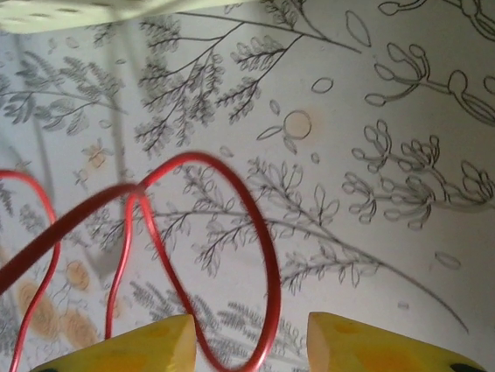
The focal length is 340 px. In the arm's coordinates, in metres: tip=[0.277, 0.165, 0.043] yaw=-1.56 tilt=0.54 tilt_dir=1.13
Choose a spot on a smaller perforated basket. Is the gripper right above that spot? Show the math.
Smaller perforated basket: at (12, 11)
Spot straight below the gripper: (293, 283)
Offset right in the image: about -0.084 m
Offset up in the image: about 0.092 m
Image right, in the arm's axes = (cos(yaw), sin(yaw)) = (cos(-1.56), sin(-1.56)) = (0.011, -1.000)
Image up, in the arm's axes = (-sin(yaw), cos(yaw)) = (1.000, 0.011)
Move = offset right * image right + offset up * image up = -0.084 * (0.011, -1.000) + 0.092 * (1.000, 0.011) = (0.091, 0.085) m
Target = tip + move = (0.277, 0.165) + (0.091, 0.085) = (0.368, 0.250) m
Distance to move = sqrt(0.091^2 + 0.085^2) = 0.125 m
Lined up (within 0.02 m)? 0.125 >= 0.02, so no
